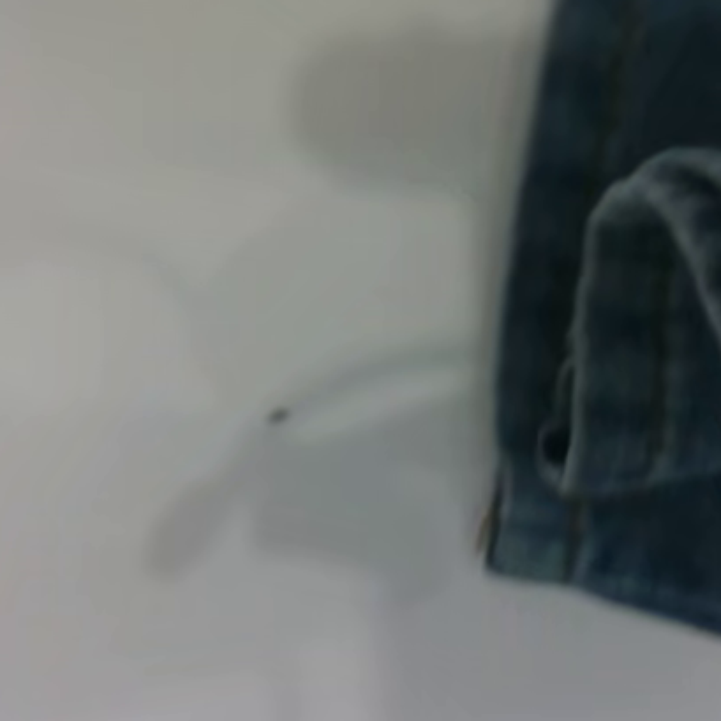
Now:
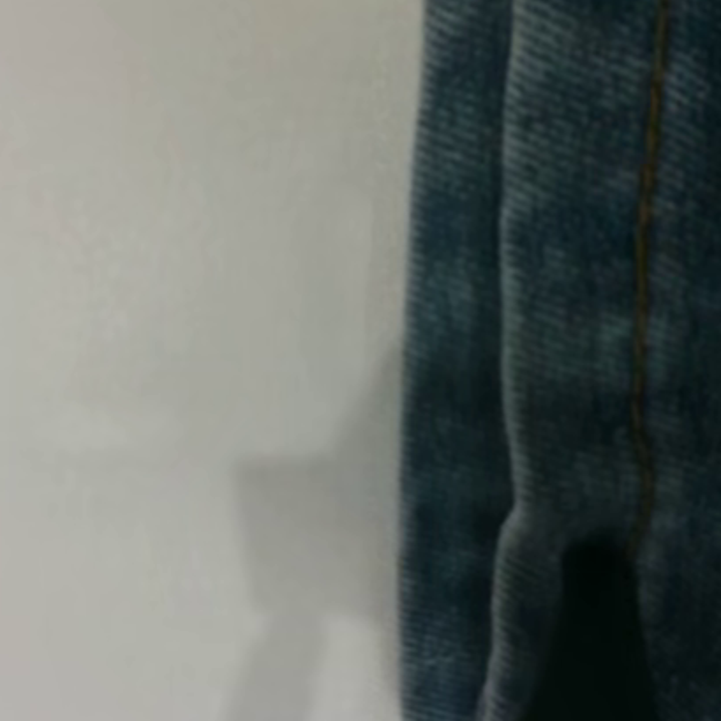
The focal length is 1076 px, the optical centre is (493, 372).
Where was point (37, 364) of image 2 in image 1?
[184, 98]
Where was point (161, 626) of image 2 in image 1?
[208, 274]
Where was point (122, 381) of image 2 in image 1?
[230, 119]
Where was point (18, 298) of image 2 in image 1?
[184, 60]
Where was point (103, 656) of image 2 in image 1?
[165, 288]
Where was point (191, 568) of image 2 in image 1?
[238, 239]
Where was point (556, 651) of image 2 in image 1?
on the gripper
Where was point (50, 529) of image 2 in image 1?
[159, 199]
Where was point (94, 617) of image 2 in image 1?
[168, 261]
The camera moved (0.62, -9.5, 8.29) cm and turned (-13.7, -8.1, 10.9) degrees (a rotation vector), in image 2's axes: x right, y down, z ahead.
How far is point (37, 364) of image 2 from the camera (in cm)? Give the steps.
Match in image 1: (184, 98)
Lens distortion: small
Corrected for the turn = (184, 98) rotated by (13.7, 8.1, -10.9) degrees = (250, -128)
Parallax in y = -128 − 364 = -492 px
Pixels from centre = -128 − 372 = -500 px
Depth = (focal length × move down − pixels from centre × move ahead) / parallax = (1076 × (-9.5) − (-500) × 8.29) / (-492) = (-10222 − (-4145)) / (-492) = -6077 / (-492) = 12.4 cm
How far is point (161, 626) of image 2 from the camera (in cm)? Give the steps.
Match in image 1: (208, 274)
Lens distortion: small
Corrected for the turn = (208, 274) rotated by (13.7, 8.1, -10.9) degrees = (318, 55)
Parallax in y = 55 − 626 = -571 px
Pixels from centre = 55 − 372 = -317 px
Depth = (focal length × move down − pixels from centre × move ahead) / parallax = (1076 × (-9.5) − (-317) × 8.29) / (-571) = (-10222 − (-2627.93)) / (-571) = -7594.07 / (-571) = 13.3 cm
